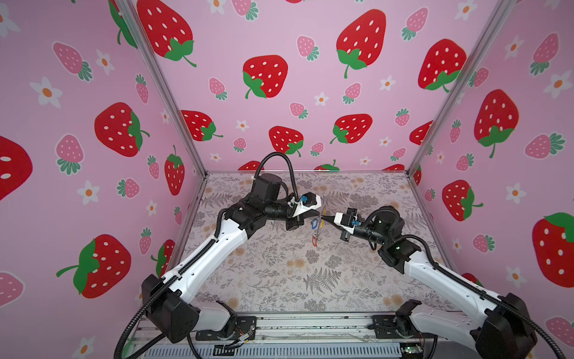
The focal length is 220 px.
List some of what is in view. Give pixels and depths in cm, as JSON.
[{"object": "aluminium frame rail front", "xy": [363, 335], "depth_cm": 75.1}]
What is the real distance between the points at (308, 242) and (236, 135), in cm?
63.2
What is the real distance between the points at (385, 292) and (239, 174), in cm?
92.2
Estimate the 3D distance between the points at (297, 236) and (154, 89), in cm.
84.2
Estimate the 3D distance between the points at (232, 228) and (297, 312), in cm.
48.4
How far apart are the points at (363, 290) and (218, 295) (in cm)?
55.5
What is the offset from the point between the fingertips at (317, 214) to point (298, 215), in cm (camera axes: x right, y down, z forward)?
-6.1, -0.3, -7.5
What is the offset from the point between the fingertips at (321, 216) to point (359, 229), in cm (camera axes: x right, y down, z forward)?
10.4, 3.1, -6.1
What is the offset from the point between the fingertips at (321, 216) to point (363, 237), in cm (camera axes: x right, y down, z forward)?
11.7, 5.4, -5.6
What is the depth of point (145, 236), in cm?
80.1
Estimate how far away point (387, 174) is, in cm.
124.2
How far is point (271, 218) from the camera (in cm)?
60.5
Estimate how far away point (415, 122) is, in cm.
105.3
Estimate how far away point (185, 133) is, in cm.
104.3
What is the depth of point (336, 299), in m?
0.823
